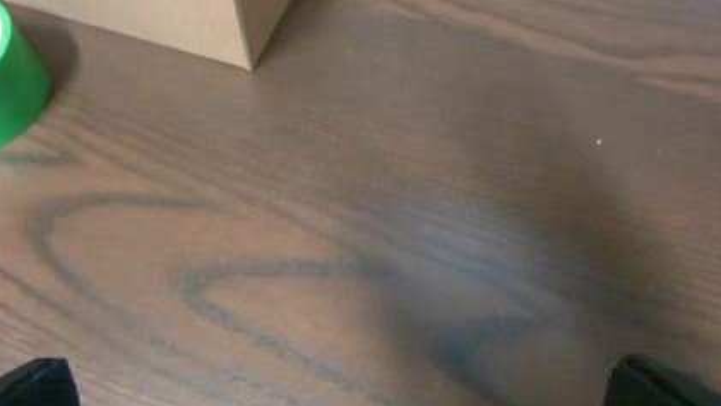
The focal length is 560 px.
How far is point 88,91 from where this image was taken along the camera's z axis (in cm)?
34.3

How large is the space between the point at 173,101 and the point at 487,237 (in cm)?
20.7

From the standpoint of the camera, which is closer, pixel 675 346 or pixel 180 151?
pixel 675 346

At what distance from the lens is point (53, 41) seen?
1.182 feet

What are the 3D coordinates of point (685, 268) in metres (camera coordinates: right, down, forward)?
(0.177, 0.035, 0.309)

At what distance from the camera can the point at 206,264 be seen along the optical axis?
0.297 metres

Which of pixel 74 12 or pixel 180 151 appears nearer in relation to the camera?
pixel 180 151

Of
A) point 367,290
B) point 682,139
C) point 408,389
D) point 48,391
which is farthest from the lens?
point 682,139

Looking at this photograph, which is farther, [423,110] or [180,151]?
[423,110]

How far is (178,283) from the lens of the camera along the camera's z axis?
0.292m

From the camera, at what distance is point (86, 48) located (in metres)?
0.358

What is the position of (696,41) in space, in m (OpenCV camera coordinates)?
(0.228, -0.110, 0.384)

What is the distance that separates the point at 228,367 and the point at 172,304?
0.045m

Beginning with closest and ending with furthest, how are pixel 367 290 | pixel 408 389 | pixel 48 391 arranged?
pixel 48 391, pixel 408 389, pixel 367 290

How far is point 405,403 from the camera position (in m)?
0.271

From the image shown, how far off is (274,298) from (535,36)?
9.73 inches

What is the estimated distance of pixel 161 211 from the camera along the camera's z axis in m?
0.309

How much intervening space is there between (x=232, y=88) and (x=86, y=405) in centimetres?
19.8

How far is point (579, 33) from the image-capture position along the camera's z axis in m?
0.383

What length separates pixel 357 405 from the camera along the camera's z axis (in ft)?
0.884

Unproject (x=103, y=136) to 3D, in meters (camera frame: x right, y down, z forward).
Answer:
(-0.156, -0.041, 0.330)
